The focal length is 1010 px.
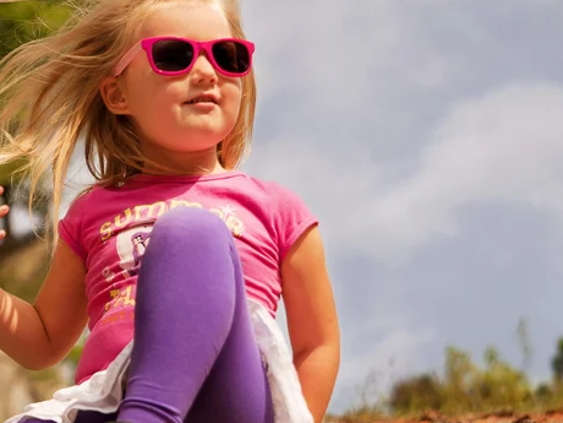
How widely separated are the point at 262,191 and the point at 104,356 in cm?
66

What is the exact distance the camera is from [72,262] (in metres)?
3.02

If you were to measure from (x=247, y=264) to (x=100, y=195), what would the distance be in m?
0.56

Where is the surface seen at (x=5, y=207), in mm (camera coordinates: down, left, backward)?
(-11, 789, -2908)

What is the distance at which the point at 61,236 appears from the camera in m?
3.04

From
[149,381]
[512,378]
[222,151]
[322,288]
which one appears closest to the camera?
[149,381]

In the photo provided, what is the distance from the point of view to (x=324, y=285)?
278 cm

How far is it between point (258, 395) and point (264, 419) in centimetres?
7

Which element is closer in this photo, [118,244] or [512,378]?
[118,244]

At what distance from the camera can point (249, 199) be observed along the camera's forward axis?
2.88 m

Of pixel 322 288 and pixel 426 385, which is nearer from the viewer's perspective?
pixel 322 288

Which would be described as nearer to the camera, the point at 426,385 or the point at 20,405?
the point at 426,385

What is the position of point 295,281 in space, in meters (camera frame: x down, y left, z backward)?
(0.19, -0.04, -2.77)

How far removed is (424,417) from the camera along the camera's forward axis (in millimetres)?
5459

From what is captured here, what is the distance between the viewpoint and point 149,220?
2.80 m

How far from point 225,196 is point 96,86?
2.08 feet

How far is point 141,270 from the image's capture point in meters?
2.35

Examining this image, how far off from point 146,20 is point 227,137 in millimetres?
453

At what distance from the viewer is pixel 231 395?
7.81ft

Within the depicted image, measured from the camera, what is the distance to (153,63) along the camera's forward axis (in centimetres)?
289

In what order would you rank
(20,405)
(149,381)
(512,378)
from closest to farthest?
(149,381) < (512,378) < (20,405)

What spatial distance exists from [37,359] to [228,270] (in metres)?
1.02

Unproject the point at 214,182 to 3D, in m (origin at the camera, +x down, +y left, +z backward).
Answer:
(-0.09, 0.19, -2.94)
